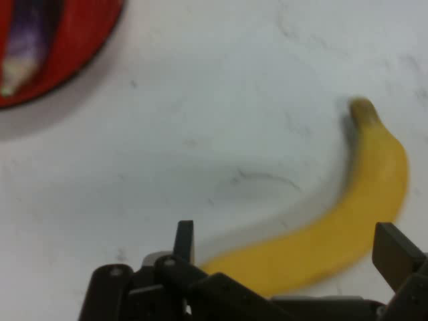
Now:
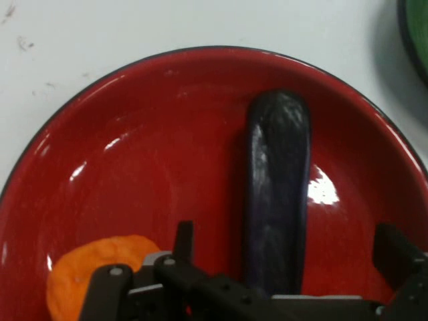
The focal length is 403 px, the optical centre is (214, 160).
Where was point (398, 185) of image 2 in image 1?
out of view
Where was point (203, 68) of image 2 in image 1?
out of view
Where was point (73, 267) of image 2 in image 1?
out of view
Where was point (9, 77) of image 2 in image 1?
out of view
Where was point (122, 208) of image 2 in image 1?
out of view
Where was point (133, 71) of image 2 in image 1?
out of view
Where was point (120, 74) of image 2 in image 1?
out of view
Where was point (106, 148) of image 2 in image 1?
out of view
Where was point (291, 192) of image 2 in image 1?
out of view
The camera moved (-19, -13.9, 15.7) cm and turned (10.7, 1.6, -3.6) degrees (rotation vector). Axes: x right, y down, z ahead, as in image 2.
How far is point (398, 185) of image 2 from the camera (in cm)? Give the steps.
In image 1: out of view, so can't triangulate
Depth ~ 23.0 cm
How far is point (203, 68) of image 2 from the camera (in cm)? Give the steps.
In image 1: out of view, so can't triangulate
Depth ~ 26.0 cm
